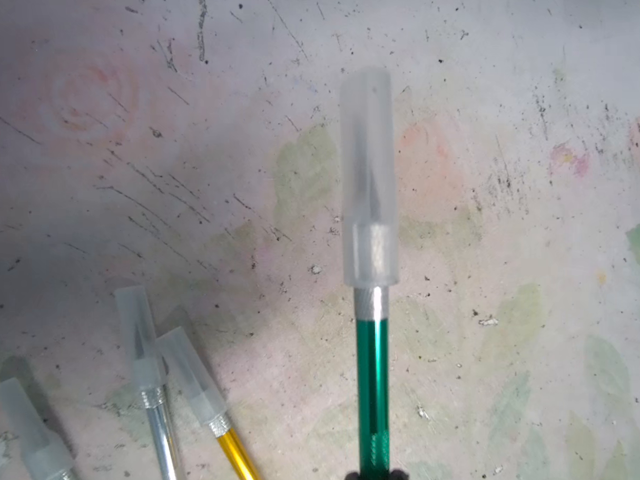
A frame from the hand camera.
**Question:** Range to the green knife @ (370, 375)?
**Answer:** 81 mm

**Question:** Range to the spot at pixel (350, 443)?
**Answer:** 165 mm

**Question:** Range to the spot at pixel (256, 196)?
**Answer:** 168 mm

